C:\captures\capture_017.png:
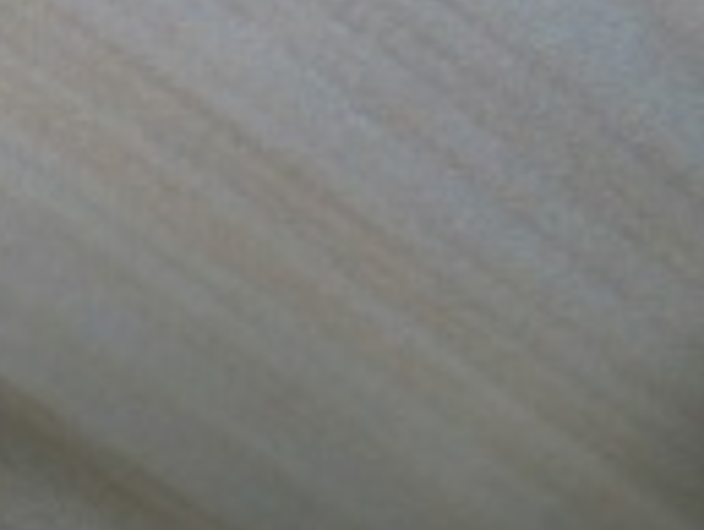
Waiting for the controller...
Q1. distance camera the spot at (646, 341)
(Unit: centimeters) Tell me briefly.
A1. 10.1 centimeters.

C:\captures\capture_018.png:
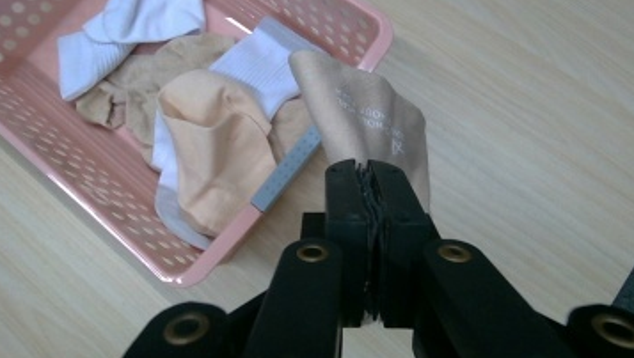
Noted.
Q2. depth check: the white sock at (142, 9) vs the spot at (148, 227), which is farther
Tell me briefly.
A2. I think the white sock at (142, 9).

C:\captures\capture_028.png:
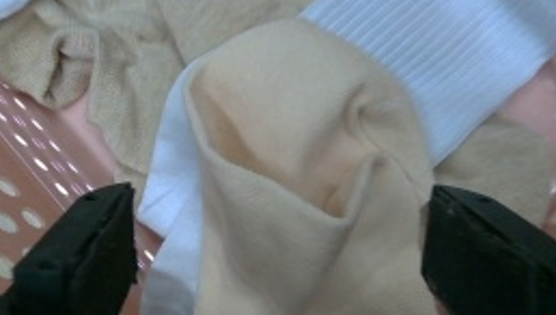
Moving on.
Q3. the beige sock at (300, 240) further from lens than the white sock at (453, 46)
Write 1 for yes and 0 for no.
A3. 0

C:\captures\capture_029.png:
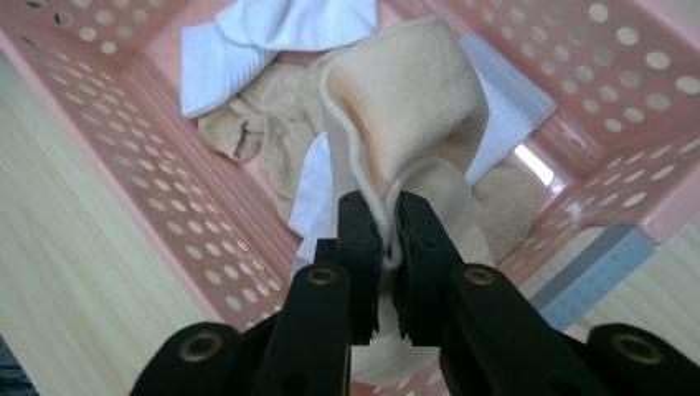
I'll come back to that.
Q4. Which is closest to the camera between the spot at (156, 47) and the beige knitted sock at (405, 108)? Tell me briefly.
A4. It looks like the beige knitted sock at (405, 108) is nearer.

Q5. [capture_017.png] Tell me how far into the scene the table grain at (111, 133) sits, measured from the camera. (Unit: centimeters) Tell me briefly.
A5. 9.2 centimeters, roughly.

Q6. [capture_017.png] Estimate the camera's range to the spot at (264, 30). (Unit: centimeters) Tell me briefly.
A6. I'd say 9.3 centimeters.

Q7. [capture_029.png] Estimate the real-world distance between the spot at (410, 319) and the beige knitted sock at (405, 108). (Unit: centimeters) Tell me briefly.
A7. Just about 5.9 centimeters.

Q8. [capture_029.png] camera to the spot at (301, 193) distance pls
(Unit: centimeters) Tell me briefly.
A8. Close to 21.0 centimeters.

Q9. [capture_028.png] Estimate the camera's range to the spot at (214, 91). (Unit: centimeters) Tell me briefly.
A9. Around 13.4 centimeters.

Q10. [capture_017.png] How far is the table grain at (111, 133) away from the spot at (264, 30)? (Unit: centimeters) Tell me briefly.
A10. Roughly 1.4 centimeters.

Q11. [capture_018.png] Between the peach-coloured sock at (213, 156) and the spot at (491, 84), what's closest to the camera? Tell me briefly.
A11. The peach-coloured sock at (213, 156) is closest.

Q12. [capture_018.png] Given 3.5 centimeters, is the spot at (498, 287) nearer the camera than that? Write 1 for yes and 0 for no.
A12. 0

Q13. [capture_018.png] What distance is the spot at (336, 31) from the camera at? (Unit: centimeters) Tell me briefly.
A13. 29.1 centimeters from the camera.

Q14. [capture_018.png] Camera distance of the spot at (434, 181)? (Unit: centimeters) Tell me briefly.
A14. Maybe 30.3 centimeters.

